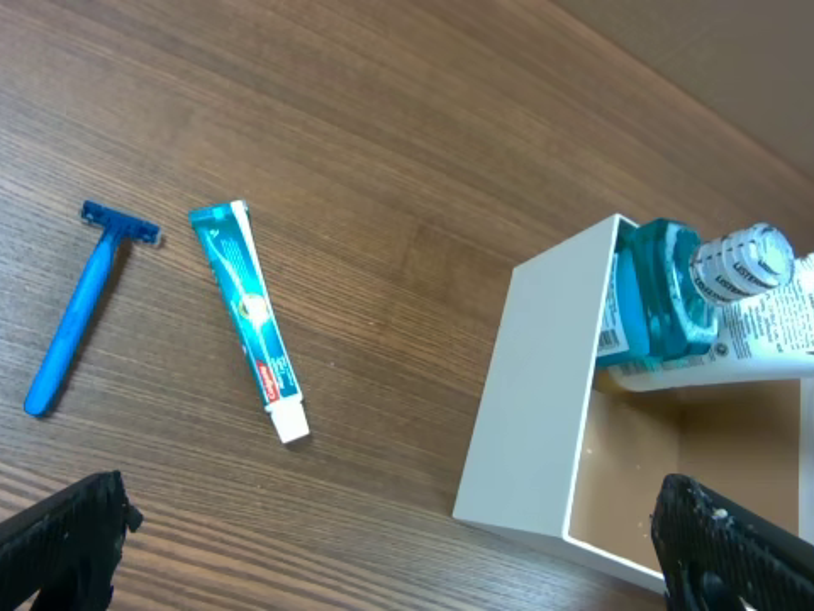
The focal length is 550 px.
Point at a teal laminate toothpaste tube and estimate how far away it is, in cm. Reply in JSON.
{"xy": [219, 221], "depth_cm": 31.9}
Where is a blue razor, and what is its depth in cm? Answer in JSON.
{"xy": [126, 228], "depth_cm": 29.6}
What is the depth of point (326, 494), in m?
0.314
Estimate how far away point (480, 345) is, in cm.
38.1
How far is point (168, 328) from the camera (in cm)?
30.2
